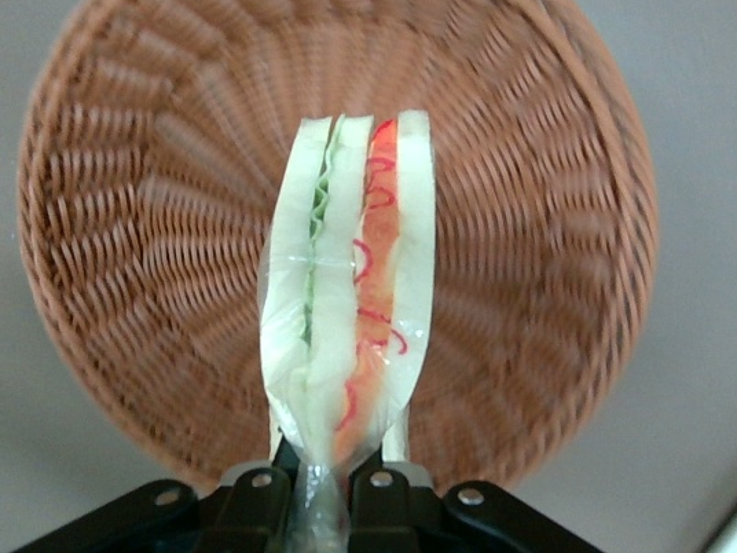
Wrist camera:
I want to know how far pixel (x=414, y=339) is from the camera. Answer in cm. Answer: 15.3 cm
Locate the basket with one point. If it isn't there, say 'None'. Answer: (x=539, y=246)
Taking depth into account, what's the distance between pixel (x=651, y=224) and pixel (x=80, y=61)? Answer in cm. Answer: 25.3 cm
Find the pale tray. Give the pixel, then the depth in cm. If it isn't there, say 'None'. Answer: None
Could you estimate how far the sandwich is from the camera? Answer in cm. If it isn't there, say 'None'. Answer: 15.4 cm
